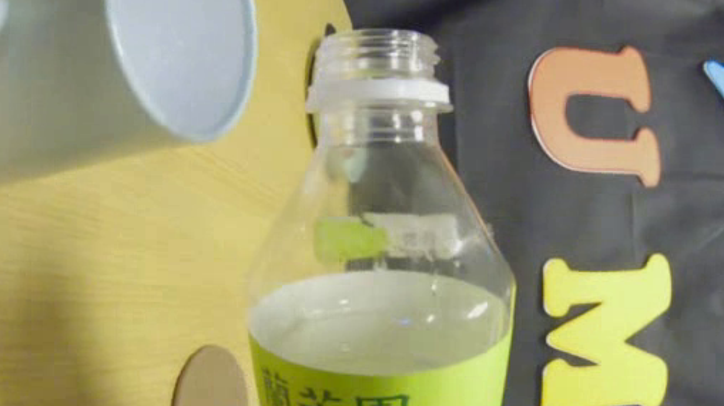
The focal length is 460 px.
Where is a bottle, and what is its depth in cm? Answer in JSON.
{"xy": [376, 279], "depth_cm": 9.1}
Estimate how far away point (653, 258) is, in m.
0.775
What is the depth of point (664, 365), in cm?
75.3
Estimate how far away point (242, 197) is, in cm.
40.7
